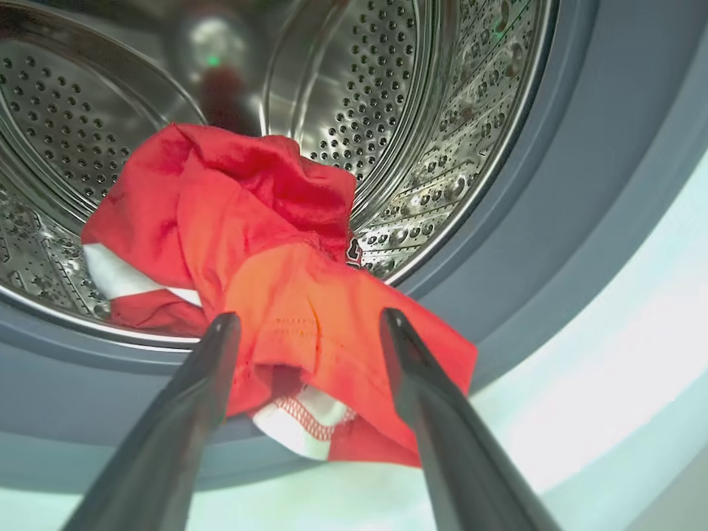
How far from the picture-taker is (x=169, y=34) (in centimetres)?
32.3

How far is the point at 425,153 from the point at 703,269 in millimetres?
296

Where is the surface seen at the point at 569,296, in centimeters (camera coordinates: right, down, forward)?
(7.7, 1.1, 13.7)

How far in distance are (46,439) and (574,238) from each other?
193mm

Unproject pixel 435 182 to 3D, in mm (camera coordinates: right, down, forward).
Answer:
(85, -88, 389)

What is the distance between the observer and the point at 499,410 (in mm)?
167

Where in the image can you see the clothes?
[262, 251]

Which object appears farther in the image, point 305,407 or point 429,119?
point 429,119

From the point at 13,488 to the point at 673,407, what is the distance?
279 millimetres

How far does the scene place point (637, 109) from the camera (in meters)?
0.120

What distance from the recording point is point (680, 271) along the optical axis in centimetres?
15.3

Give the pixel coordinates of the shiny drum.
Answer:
(70, 110)

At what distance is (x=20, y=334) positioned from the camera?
0.137 m

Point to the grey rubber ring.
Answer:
(585,147)

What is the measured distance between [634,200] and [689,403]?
0.129 metres

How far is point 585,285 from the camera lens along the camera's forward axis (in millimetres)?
137

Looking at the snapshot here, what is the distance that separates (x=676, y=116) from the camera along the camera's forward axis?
11.2 cm

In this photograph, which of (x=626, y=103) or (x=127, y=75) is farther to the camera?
(x=127, y=75)

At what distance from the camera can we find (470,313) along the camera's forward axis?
0.499ft

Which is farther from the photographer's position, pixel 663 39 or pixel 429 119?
pixel 429 119
